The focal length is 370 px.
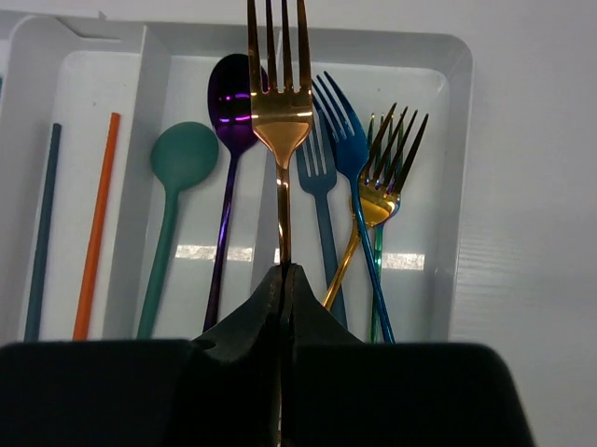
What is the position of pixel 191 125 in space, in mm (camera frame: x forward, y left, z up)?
(228, 67, 63)

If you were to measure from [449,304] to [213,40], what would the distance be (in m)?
0.204

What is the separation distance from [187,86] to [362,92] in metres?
0.111

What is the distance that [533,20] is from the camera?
0.220 metres

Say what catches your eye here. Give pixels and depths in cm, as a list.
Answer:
- orange stick [98, 214]: 23.4 cm
- purple spoon [232, 92]: 20.9 cm
- copper fork [280, 112]: 13.5 cm
- gold fork [385, 185]: 20.6 cm
- teal spoon [182, 154]: 22.3 cm
- dark stick [45, 214]: 23.9 cm

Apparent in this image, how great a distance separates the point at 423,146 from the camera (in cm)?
21.9

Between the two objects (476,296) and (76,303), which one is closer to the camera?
(476,296)

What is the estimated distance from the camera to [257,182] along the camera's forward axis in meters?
0.228

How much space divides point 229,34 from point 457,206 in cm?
16.2

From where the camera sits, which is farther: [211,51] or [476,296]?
[211,51]

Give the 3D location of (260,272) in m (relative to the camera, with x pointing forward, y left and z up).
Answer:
(0.224, 0.024, -0.028)

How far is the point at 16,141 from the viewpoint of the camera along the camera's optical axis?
0.746 feet

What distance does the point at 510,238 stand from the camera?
0.210 m

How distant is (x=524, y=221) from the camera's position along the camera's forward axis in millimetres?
210

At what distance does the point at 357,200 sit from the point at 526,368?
133mm

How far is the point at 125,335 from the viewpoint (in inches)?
8.70

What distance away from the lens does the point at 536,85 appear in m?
0.216
